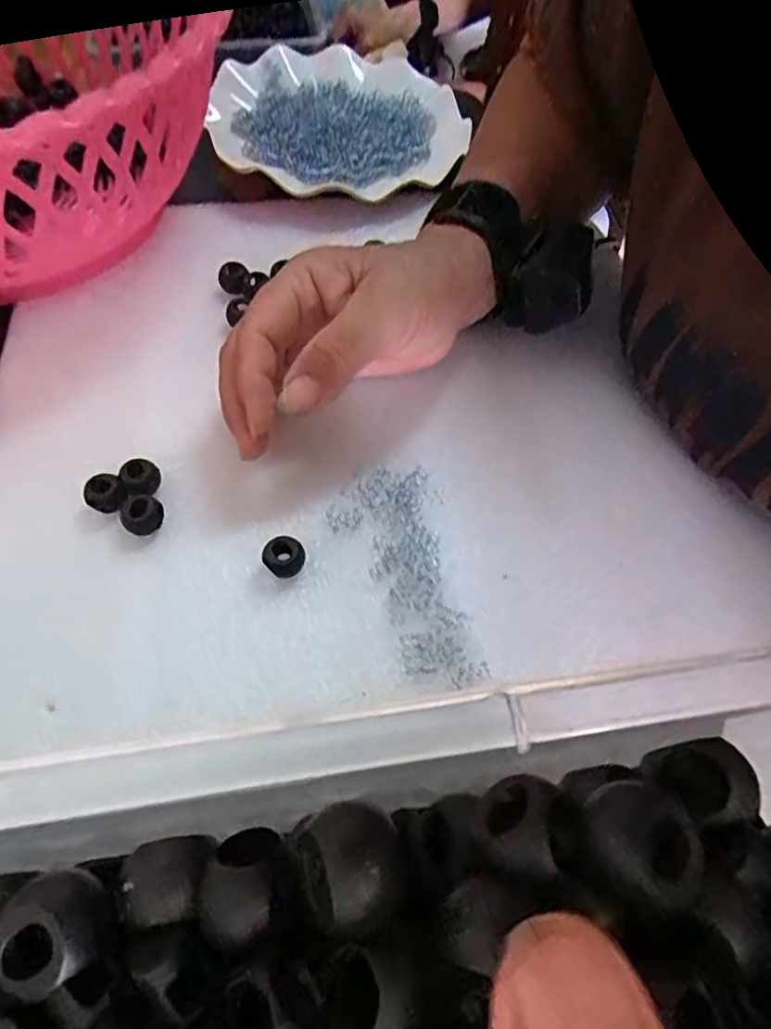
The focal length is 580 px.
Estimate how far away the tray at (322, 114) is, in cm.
41.4
